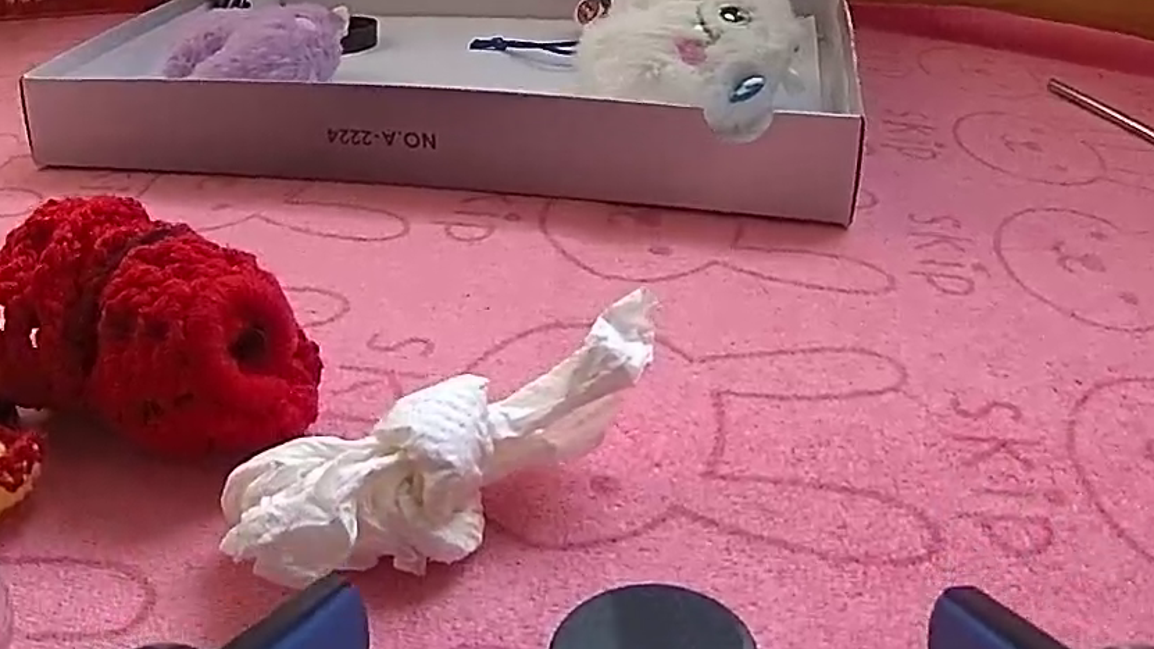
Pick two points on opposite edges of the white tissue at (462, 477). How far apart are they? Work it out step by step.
Physical size ≈ 2.8 cm
Edges: (423, 388), (484, 528)
Size in the image = √((484 − 423)² + (528 − 388)²) = 153 px
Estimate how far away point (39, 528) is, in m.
0.176
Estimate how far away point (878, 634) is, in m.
0.170
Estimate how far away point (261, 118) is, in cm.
30.8
